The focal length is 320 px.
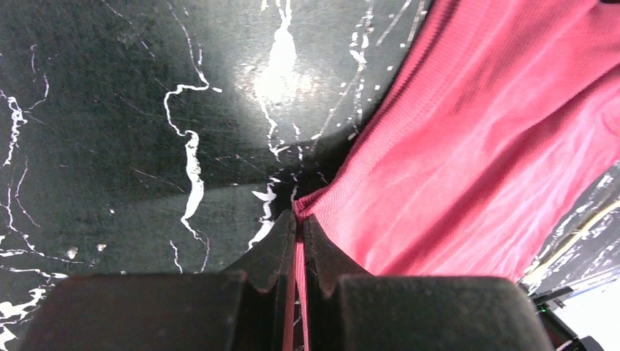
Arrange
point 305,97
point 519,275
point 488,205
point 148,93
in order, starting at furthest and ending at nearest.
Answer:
1. point 519,275
2. point 488,205
3. point 305,97
4. point 148,93

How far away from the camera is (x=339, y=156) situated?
17.3 cm

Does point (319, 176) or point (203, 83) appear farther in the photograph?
point (319, 176)

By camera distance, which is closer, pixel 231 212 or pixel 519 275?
pixel 231 212

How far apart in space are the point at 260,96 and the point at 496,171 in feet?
0.573

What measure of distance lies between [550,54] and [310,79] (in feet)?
0.480

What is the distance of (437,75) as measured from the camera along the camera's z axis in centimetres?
15.8

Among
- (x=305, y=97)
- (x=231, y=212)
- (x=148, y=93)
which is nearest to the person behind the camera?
(x=148, y=93)

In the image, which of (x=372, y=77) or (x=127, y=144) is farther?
(x=372, y=77)

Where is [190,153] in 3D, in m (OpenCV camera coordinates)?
(-0.050, -0.011, 0.139)

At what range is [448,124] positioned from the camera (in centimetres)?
17.8

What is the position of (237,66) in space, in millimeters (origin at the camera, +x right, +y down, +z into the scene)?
(-26, -44, 125)

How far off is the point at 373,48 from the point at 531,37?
92 millimetres

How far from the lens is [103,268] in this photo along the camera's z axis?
6.16 inches

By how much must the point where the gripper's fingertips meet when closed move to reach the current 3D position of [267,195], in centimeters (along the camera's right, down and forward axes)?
(-1.7, -0.9, 2.0)

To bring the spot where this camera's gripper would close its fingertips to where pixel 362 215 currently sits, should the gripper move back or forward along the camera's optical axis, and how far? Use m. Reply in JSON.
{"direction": "forward", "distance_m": 0.045}

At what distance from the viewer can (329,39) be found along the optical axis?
0.133m

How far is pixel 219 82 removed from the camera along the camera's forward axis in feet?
0.414

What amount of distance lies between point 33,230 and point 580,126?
334 millimetres

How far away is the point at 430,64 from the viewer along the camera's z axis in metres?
0.155

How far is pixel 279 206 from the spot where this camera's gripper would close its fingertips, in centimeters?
3.1

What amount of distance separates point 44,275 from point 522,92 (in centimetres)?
27.4

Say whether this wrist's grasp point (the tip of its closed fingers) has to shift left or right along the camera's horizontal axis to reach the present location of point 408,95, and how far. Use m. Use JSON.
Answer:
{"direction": "right", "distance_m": 0.055}

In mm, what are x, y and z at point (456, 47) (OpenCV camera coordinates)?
(74, -64, 153)

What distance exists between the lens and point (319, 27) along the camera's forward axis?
0.421ft

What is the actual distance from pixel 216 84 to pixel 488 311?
12.0 centimetres

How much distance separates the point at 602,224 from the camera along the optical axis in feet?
1.388
